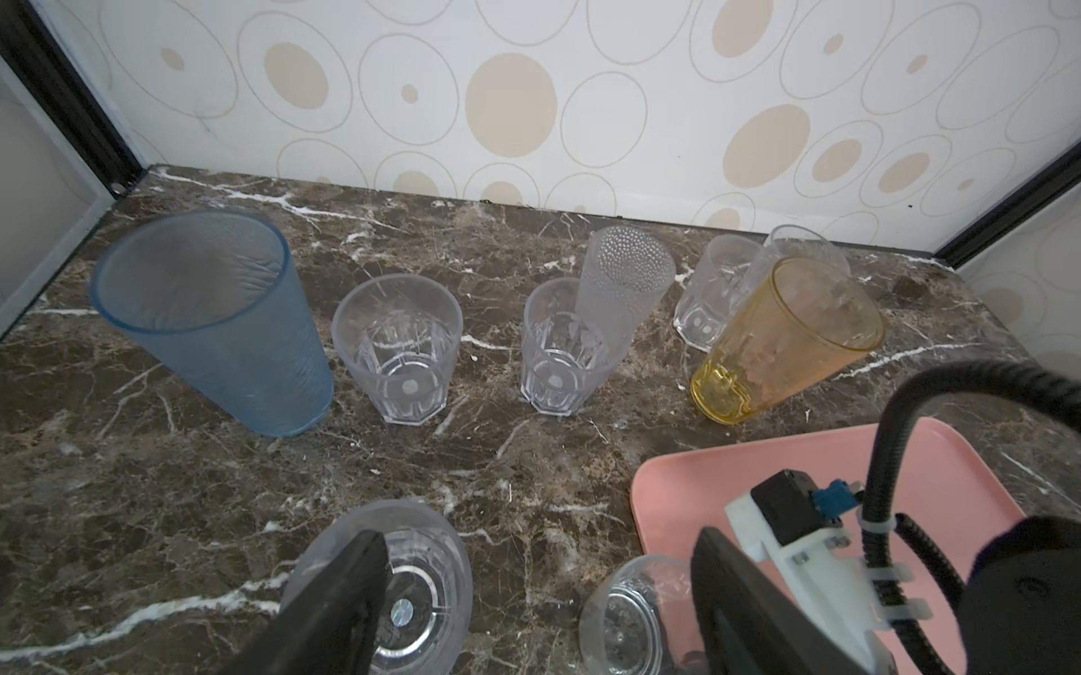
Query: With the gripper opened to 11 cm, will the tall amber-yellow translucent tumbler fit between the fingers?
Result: Yes
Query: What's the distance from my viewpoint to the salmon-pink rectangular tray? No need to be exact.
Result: 36 cm
